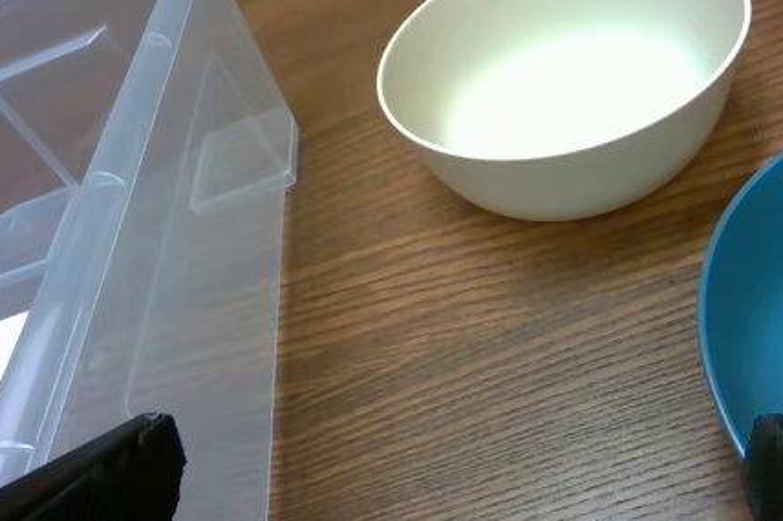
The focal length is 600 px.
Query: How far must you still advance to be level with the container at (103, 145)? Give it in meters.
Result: about 0.107 meters
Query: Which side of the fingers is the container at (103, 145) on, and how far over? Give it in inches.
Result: left 4.3 inches
